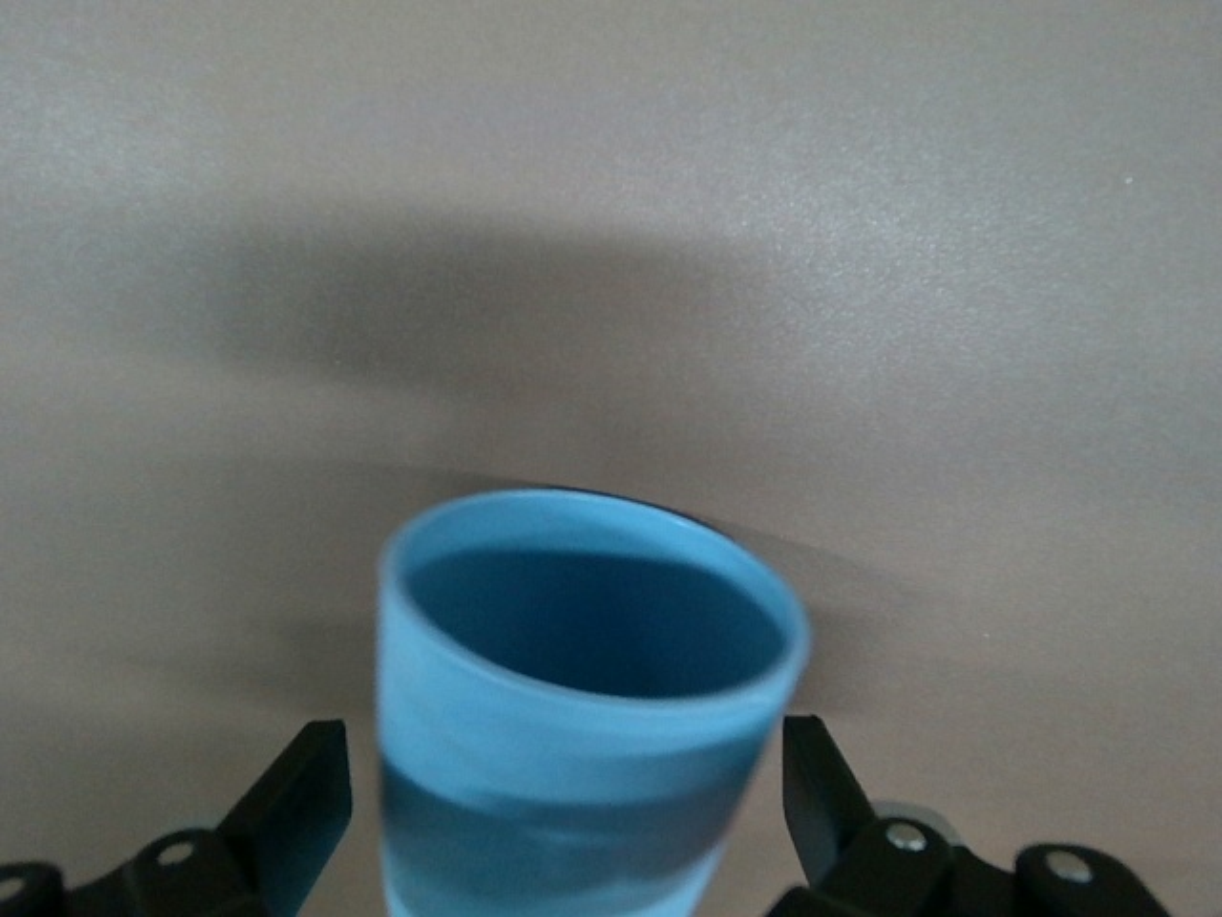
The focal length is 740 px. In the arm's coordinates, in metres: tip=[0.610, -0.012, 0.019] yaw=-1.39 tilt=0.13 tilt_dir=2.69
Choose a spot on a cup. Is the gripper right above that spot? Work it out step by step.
Cup: at (592, 660)
Where the gripper would land: (567, 730)
Error right in the image ≈ 0.004 m
Error up in the image ≈ 0.010 m
Image right, in the arm's axes = (cos(yaw), sin(yaw)) = (cos(-1.39), sin(-1.39)) = (0.180, -0.984)
Image up, in the arm's axes = (-sin(yaw), cos(yaw)) = (0.984, 0.180)
Move = error right * image right + error up * image up = 0.004 * (0.180, -0.984) + 0.010 * (0.984, 0.180) = (0.011, -0.002) m
Goal = tip + move = (0.610, -0.012) + (0.011, -0.002) = (0.621, -0.014) m
Distance to move = sqrt(0.011^2 + (-0.002)^2) = 0.011 m
Lined up (within 0.02 m)? 0.011 < 0.02, so yes
